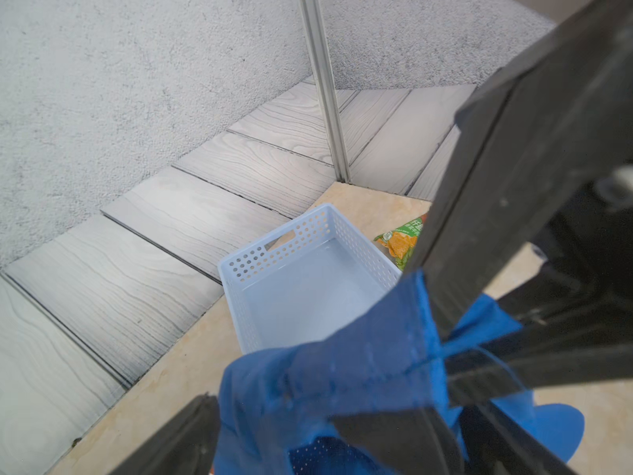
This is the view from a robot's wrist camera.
Measured from the camera, pixel column 16, row 30 is 32 centimetres away.
Measured from the camera, pixel column 118, row 414 is 42 centimetres away.
Measured from the camera, pixel column 223, row 167 is 52 centimetres away.
Measured from the camera, pixel column 111, row 170 is 41 centimetres away.
